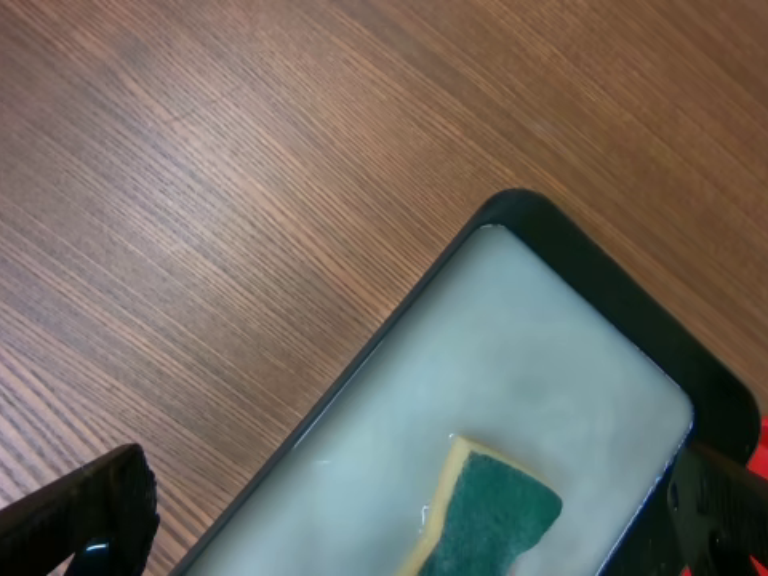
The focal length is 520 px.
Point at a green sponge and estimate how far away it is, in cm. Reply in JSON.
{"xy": [496, 509], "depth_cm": 24.0}
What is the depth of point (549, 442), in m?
0.281
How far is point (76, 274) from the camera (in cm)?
24.7
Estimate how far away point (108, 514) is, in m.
0.082
